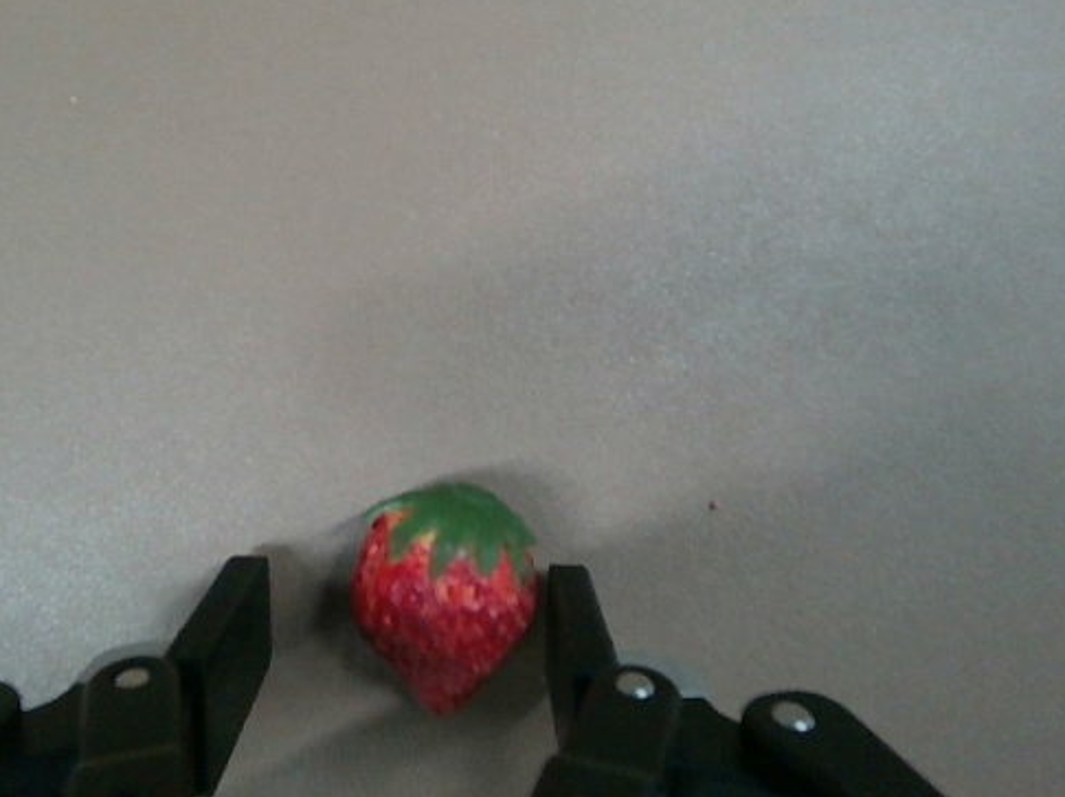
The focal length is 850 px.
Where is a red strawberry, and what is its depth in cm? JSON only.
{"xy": [446, 576], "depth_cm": 13.7}
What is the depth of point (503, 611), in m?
0.139
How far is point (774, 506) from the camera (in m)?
0.162
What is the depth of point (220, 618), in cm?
13.5
